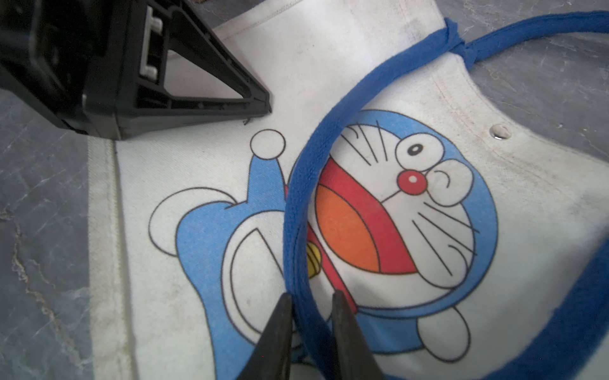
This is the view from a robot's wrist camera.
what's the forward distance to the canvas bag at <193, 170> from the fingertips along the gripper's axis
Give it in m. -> 0.057
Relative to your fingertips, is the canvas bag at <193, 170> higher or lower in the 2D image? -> higher
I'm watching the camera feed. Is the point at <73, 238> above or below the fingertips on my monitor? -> above
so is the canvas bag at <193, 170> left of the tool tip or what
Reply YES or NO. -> YES
